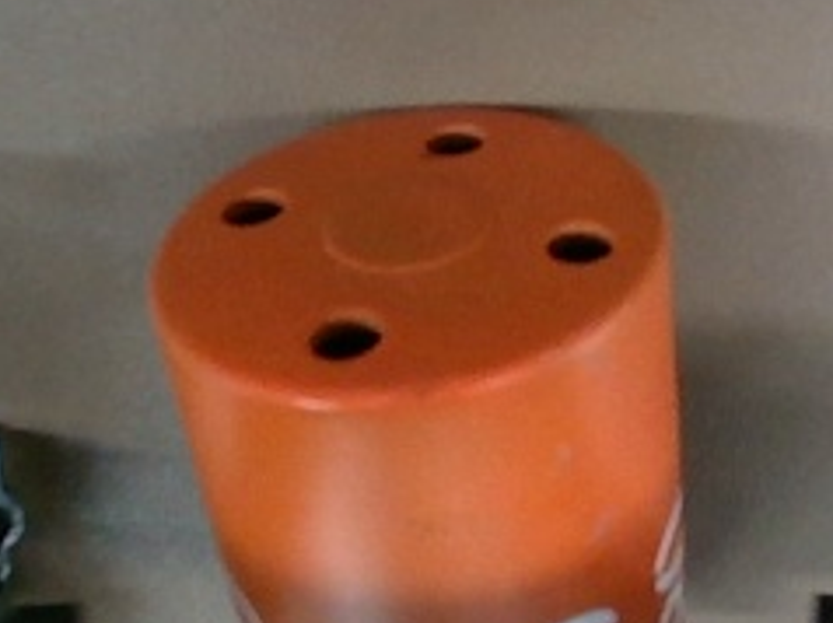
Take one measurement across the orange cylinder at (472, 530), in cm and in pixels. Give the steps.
True size ≈ 4.1 cm
Edges: (219, 542), (681, 521)
Size in pixels = sqrt((681 - 219)^2 + (542 - 521)^2) = 462 px
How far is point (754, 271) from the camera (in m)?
0.14
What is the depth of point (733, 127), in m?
0.14
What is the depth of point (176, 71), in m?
0.14
